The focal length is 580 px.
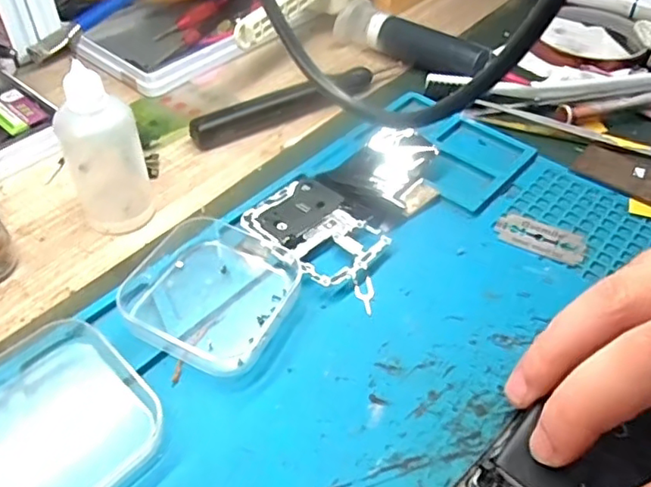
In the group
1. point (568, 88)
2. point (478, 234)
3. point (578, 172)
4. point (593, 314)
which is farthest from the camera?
point (568, 88)

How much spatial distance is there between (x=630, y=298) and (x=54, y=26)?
14.90 inches

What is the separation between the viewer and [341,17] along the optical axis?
40.2 cm

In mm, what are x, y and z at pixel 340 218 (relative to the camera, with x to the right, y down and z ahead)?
(7, -12, 282)

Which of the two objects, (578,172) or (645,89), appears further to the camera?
(645,89)

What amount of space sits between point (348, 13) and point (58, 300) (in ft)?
0.89

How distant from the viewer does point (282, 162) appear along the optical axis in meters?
0.32

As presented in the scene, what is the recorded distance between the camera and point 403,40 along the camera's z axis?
0.39 metres

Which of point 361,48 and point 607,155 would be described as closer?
point 607,155

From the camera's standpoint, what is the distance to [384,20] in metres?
0.39

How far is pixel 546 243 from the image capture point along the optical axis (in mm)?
284

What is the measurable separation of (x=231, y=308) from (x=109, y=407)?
0.06 metres

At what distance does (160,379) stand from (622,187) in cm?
25.1

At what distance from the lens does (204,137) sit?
12.97 inches

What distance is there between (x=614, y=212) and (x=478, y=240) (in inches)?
3.03

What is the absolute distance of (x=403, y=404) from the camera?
8.78 inches

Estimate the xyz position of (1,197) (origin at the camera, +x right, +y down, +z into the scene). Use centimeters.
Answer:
(-17.0, -2.4, 30.1)

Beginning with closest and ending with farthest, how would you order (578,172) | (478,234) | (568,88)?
(478,234), (578,172), (568,88)

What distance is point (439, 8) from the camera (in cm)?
46.3

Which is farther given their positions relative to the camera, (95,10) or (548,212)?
(95,10)

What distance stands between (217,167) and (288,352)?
0.13 metres

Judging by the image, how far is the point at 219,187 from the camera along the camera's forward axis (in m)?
0.31

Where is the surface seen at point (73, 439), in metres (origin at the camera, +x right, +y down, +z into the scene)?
(-0.090, 0.070, 0.207)
